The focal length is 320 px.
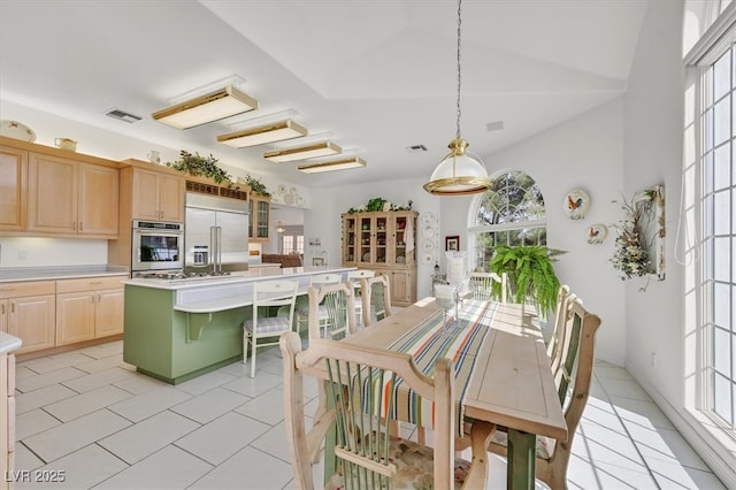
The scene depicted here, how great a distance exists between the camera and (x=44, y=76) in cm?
290

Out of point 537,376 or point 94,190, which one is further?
point 94,190

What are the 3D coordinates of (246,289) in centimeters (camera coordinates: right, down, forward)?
(-129, 47, 337)

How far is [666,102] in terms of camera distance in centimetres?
239

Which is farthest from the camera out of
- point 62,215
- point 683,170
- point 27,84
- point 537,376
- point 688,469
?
point 62,215

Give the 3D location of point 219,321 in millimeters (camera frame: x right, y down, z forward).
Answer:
(-1459, 749, 3104)

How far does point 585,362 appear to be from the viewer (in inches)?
46.3

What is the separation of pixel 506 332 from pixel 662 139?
2.09 metres

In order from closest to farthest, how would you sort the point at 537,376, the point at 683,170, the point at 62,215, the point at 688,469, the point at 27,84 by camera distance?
the point at 537,376 → the point at 688,469 → the point at 683,170 → the point at 27,84 → the point at 62,215

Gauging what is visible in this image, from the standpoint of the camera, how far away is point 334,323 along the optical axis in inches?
90.1

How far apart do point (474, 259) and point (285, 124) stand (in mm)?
3853

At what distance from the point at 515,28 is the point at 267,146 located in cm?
352

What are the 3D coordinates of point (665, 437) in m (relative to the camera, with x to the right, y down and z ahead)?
(1.93, 1.25, 2.06)

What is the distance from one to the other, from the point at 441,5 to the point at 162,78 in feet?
8.36

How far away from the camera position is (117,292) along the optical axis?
3.95 metres

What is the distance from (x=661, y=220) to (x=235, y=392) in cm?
365

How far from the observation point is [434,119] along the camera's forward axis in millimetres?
3730

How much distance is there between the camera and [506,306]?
2.55 m

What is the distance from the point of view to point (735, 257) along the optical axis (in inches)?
72.2

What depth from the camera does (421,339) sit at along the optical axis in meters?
1.64

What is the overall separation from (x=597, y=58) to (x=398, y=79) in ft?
6.01

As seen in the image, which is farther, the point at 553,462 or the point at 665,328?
the point at 665,328

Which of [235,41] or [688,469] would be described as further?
[235,41]
